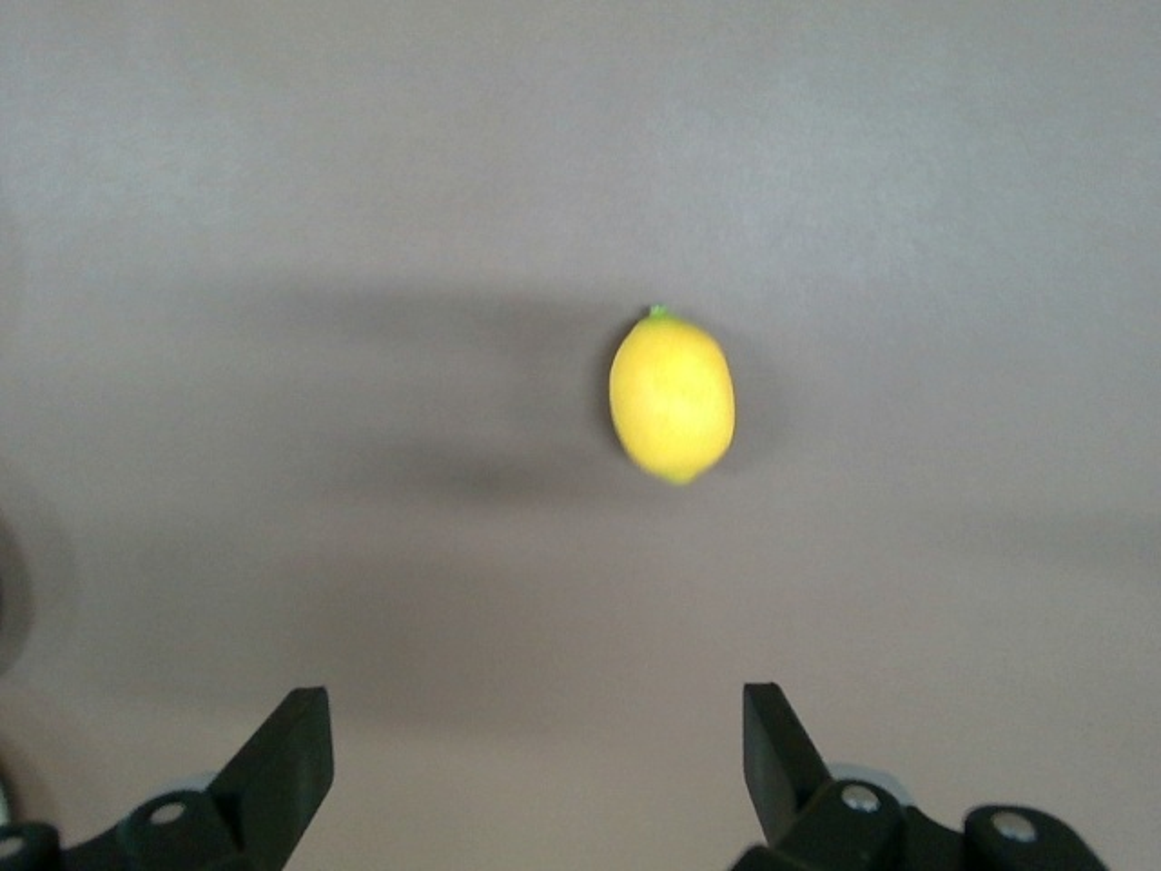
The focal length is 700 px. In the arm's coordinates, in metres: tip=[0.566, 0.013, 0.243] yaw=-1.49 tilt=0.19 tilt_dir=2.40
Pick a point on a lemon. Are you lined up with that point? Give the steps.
Lemon: pixel (673, 400)
Spot straight below the gripper: (619, 444)
Offset right in the picture ≈ 0.029 m
Offset up in the picture ≈ 0.037 m
Picture right, in the arm's axes = (cos(yaw), sin(yaw)) = (cos(-1.49), sin(-1.49)) = (0.081, -0.997)
Picture up, in the arm's axes = (-sin(yaw), cos(yaw)) = (0.997, 0.081)
Move = offset right · picture right + offset up · picture up = 0.029 · (0.081, -0.997) + 0.037 · (0.997, 0.081) = (0.039, -0.026) m
Target = tip + move = (0.566, 0.013) + (0.039, -0.026) = (0.605, -0.013) m
Length of the move = √(0.039² + (-0.026)²) = 0.047 m
Lined up (within 0.02 m)? 0.047 ≥ 0.02, so no
